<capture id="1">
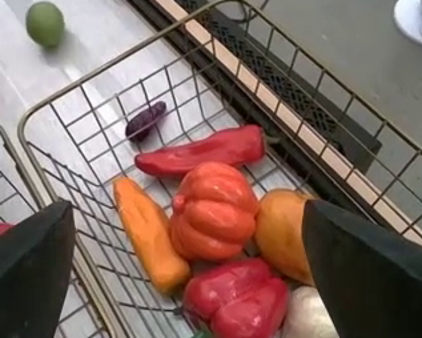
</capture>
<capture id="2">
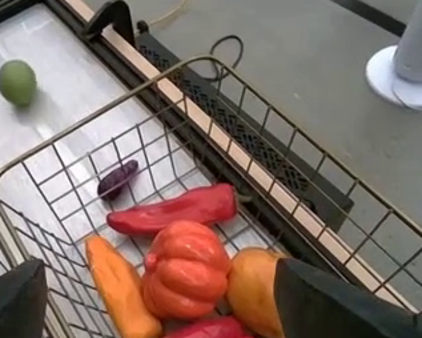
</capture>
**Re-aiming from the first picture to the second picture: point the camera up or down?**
Up.

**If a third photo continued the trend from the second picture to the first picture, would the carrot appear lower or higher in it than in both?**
Higher.

